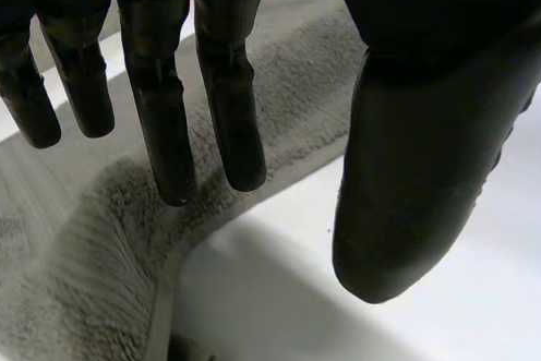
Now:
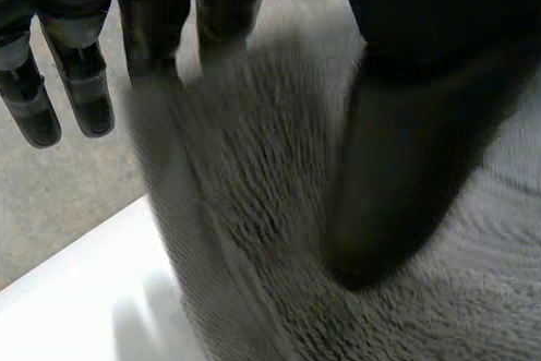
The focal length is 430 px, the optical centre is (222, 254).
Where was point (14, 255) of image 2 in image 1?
out of view
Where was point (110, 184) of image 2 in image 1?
out of view
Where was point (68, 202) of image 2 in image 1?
out of view
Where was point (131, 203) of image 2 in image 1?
out of view
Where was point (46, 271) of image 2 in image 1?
out of view
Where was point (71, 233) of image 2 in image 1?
out of view
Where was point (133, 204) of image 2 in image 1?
out of view
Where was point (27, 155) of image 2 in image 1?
out of view
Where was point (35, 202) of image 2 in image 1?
out of view
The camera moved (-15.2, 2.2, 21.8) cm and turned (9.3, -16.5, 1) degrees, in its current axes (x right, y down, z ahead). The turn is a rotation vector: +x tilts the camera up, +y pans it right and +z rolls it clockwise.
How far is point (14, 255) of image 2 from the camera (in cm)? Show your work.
Same point in image 1: out of view, so can't triangulate
Depth by eye ≈ 50.5 cm
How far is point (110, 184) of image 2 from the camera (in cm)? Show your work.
Same point in image 1: out of view, so can't triangulate
Depth by eye ≈ 51.6 cm
